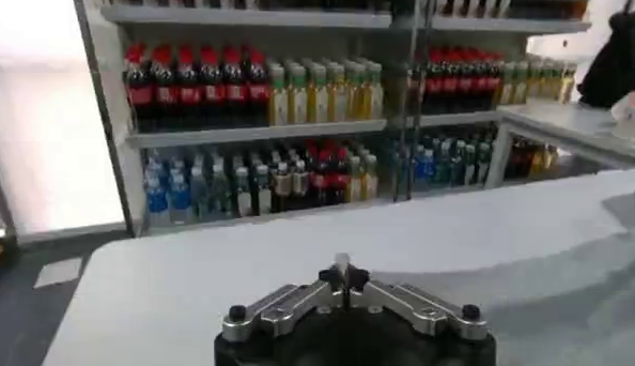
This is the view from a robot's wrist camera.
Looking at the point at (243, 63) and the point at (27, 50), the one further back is the point at (27, 50).
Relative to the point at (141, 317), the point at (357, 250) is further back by 0.3 ft.
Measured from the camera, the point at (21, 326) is 4.2 ft away.
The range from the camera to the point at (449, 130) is 5.4 ft.
